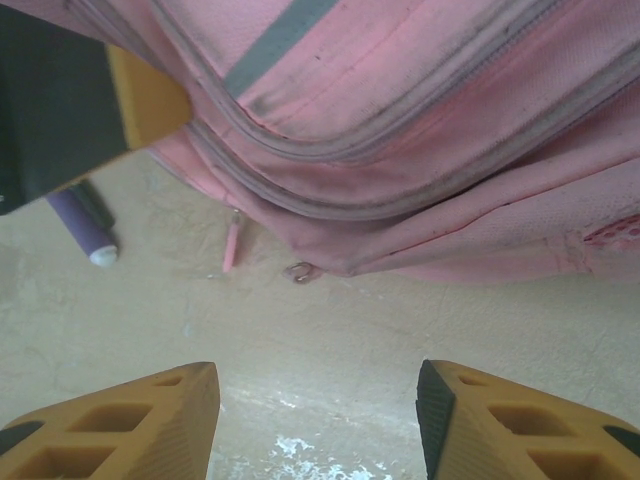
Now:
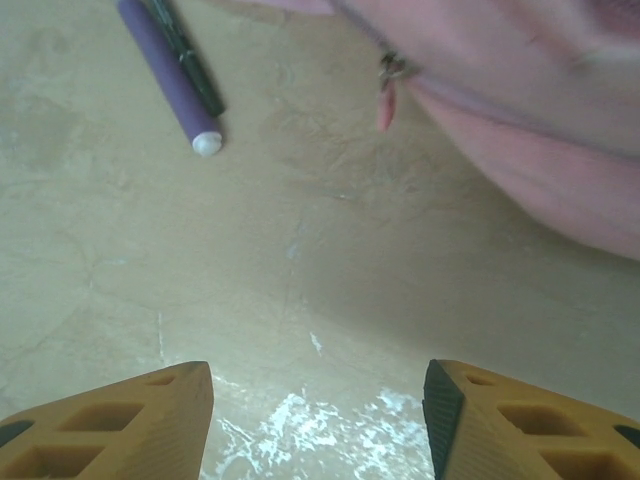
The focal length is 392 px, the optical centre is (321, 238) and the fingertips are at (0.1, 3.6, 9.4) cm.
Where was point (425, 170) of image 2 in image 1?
[268, 239]
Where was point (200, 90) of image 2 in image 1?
[91, 212]
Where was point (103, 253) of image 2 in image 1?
[60, 359]
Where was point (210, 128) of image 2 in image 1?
[103, 243]
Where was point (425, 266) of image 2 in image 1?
[287, 323]
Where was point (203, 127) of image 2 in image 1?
[98, 243]
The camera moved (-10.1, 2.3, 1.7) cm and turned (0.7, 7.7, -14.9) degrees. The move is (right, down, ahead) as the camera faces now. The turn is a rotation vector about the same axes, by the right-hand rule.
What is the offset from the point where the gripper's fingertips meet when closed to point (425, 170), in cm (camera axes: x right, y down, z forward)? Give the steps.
Match in image 1: (268, 239)
Lens distortion: small
Without the rotation = (268, 239) rotated by (-0.7, -7.7, 14.9) degrees = (215, 223)
Disparity in x = 215 - 425 = -210 px
Pixels from centre = 215 - 321 = -106 px
Depth = (focal length * move right - pixels from centre * move ahead) / disparity = (392 * (-10.1) - (-106) * 1.7) / (-210) = (-3959.2 - (-180.2)) / (-210) = -3779 / (-210) = 18.0 cm
Right of the camera = (x - centre x) * depth / focal length = (425 - 321) * 18.0 / 392 = 4.8 cm
Down from the camera = (y - centre y) * depth / focal length = (170 - 238) * 18.0 / 392 = -3.1 cm
From the fingertips = (right, down, depth) - fingertips = (4.8, -3.1, 18.0) - (0.1, 3.6, 9.4) = (4.7, -6.7, 8.6) cm
Would closing now pinch that exact spot? no
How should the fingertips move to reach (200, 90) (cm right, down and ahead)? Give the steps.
Match in image 1: (91, 212)
Lens distortion: small
Without the rotation = (91, 212) rotated by (-0.7, -7.7, 14.9) degrees = (31, 144)
Disparity in x = 31 - 200 = -169 px
Pixels from centre = 31 - 321 = -290 px
Depth = (focal length * move right - pixels from centre * move ahead) / disparity = (392 * (-10.1) - (-290) * 1.7) / (-169) = (-3959.2 - (-493)) / (-169) = -3466.2 / (-169) = 20.5 cm
Right of the camera = (x - centre x) * depth / focal length = (200 - 321) * 20.5 / 392 = -6.3 cm
Down from the camera = (y - centre y) * depth / focal length = (90 - 238) * 20.5 / 392 = -7.7 cm
From the fingertips = (right, down, depth) - fingertips = (-6.3, -7.7, 20.5) - (0.1, 3.6, 9.4) = (-6.4, -11.3, 11.1) cm
Would closing now pinch that exact spot? no
